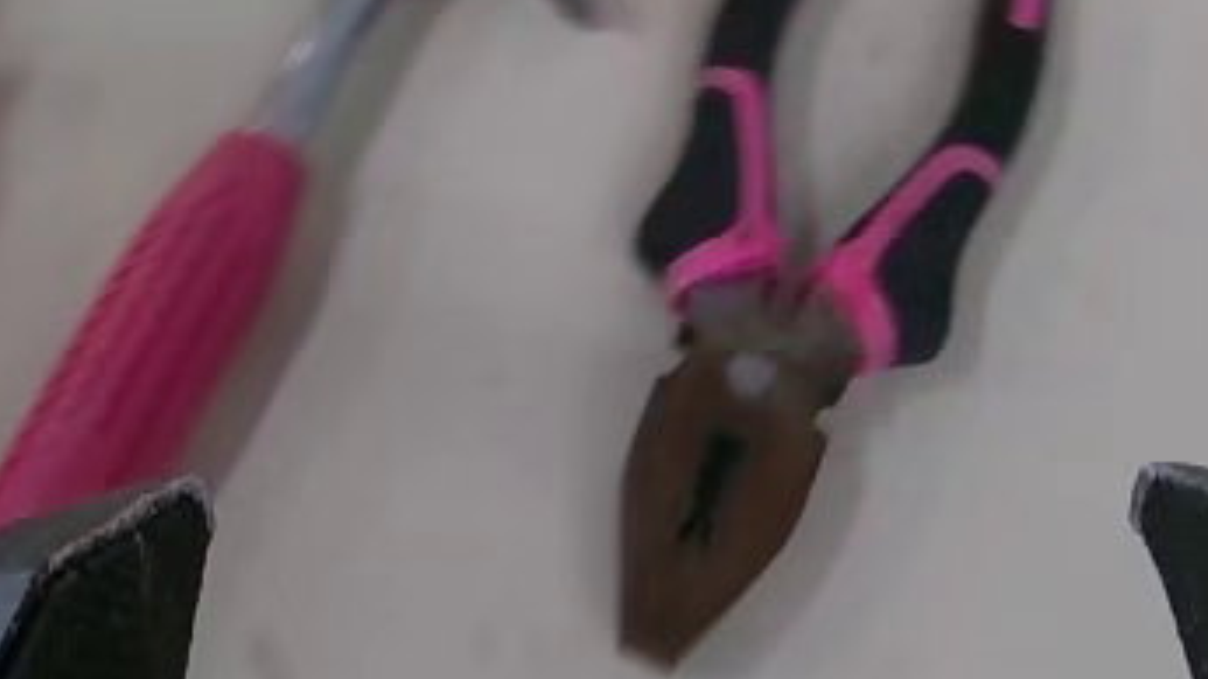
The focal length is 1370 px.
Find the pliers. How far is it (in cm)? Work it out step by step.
Pixel: (775, 337)
Opposite edges: (646, 219), (945, 327)
Size in pixels = sqrt((945 - 646)^2 + (327 - 219)^2) = 318 px
Physical size ≈ 4.7 cm
Distance = focal length * physical size / size in pixels = 1370 * 4.7 / 318 = 20.2 cm
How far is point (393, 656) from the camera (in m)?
0.18
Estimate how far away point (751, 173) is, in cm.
20.8
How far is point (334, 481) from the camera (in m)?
0.20
